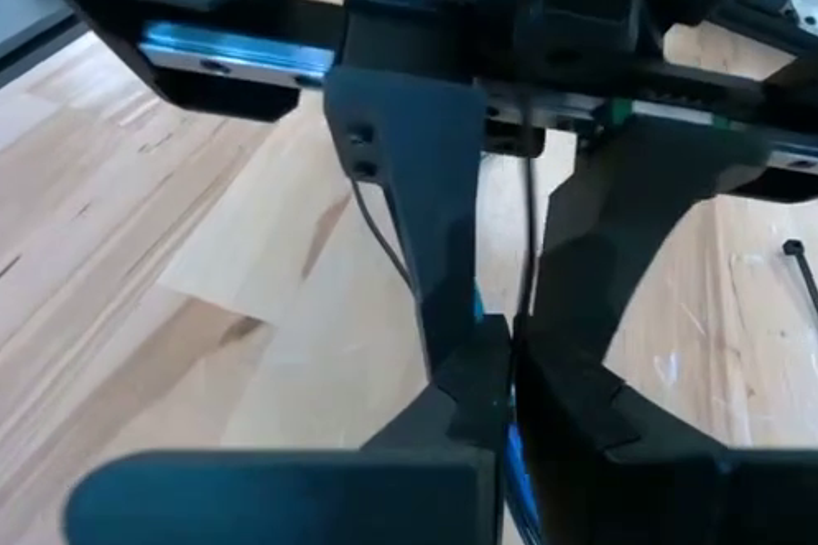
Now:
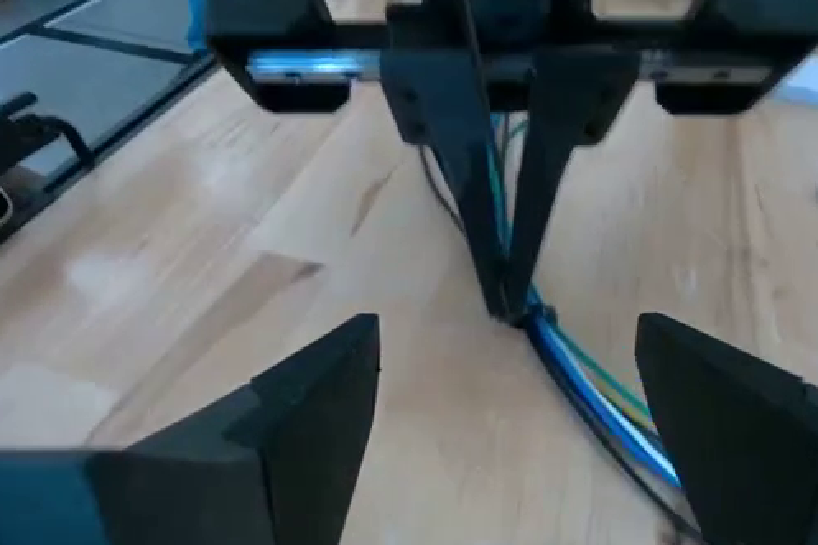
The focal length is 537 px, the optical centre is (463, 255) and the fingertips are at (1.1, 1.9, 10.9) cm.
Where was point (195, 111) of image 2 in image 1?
[86, 68]
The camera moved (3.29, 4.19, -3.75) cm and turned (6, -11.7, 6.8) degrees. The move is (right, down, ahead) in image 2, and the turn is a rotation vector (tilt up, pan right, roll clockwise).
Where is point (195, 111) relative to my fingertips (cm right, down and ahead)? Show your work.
In image 1: (86, 68)
Lens distortion: small
With the camera's turn undone = (86, 68) rotated by (-6, 11.7, -6.8) degrees = (224, 179)
Shift in y = 179 − 111 = 68 px
Pixels from centre = 179 − 255 = -76 px
Depth = (focal length × move down − pixels from centre × move ahead) / shift = (537 × 4.19 − (-76) × (-3.75)) / 68 = (2250.03 − 285) / 68 = 1965.03 / 68 = 28.9 cm
Right of the camera = (x − centre x) × depth / focal length = (195 − 463) × 28.9 / 537 = -14.4 cm
Down from the camera = (y − centre y) × depth / focal length = (111 − 255) × 28.9 / 537 = -7.7 cm
Offset = (right, down, depth) − fingertips = (-14.4, -7.7, 28.9) − (1.1, 1.9, 10.9) = (-15.5, -9.6, 18.0) cm
Is that point where the fingertips would close? no
